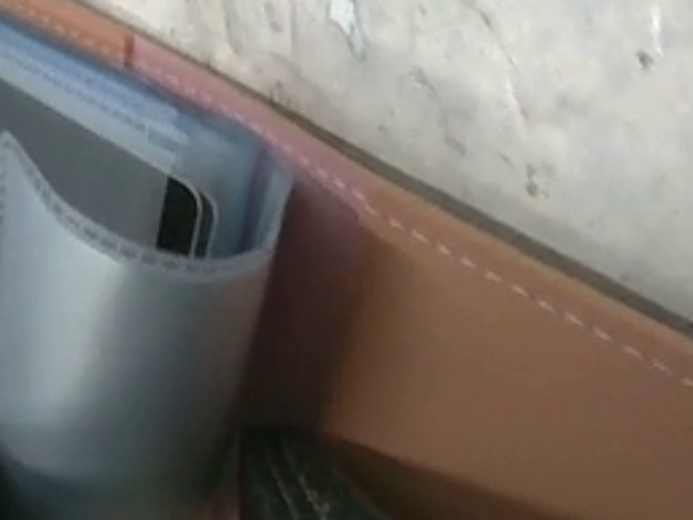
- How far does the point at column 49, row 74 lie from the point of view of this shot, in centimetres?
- 14.9 centimetres.
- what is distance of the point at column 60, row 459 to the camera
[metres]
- 0.122 metres.
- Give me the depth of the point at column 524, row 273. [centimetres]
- 12.0 centimetres.
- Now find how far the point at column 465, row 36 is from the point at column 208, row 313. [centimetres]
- 3.8 centimetres.
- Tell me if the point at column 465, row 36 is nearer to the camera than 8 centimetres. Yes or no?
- No.
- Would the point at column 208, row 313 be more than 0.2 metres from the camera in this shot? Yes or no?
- No.
